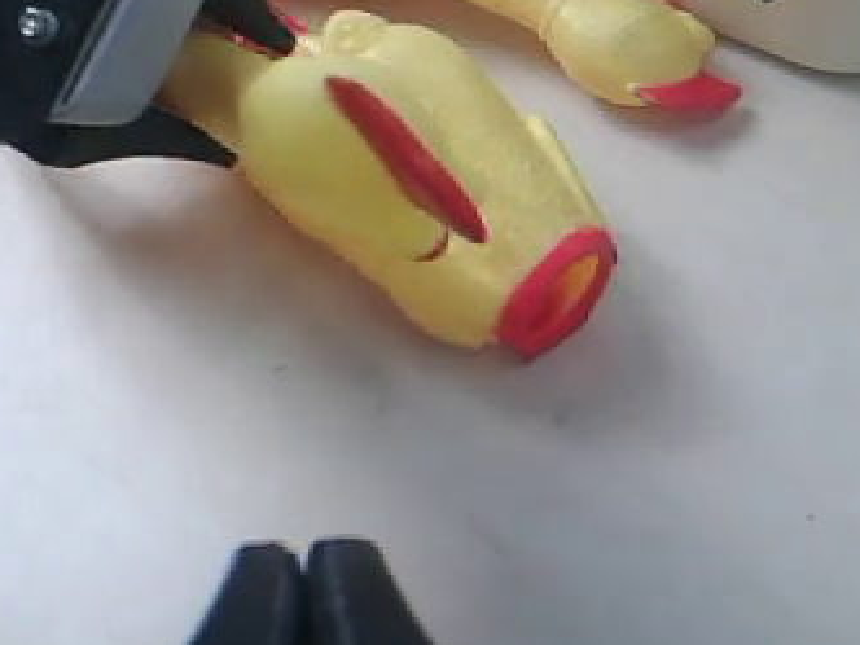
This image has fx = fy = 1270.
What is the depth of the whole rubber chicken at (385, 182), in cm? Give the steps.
Real size: about 7.7 cm
Endpoints: (331, 247), (481, 68)
Size in the image = sqrt((481 - 331)^2 + (247 - 68)^2) = 234 px
Depth = focal length * real size / size in the image = 1270 * 7.7 / 234 = 41.8 cm
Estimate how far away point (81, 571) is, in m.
0.412
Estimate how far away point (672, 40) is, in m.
0.474
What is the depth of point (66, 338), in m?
0.468
